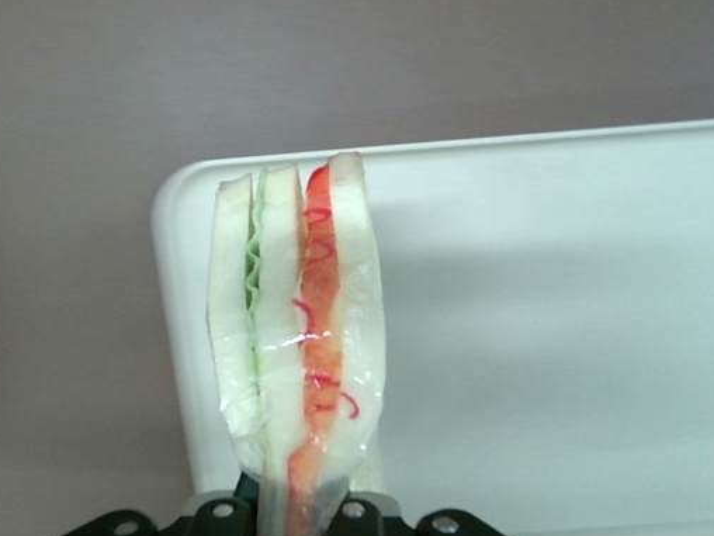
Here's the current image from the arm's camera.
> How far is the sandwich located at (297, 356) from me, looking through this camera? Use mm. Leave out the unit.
124
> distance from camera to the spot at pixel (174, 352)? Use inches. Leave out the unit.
12.4
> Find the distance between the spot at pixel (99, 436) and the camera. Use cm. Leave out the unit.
32.6
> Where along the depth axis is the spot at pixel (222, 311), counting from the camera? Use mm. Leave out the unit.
132
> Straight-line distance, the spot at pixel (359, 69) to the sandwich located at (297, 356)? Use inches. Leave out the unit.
8.3
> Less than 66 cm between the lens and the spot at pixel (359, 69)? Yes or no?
Yes
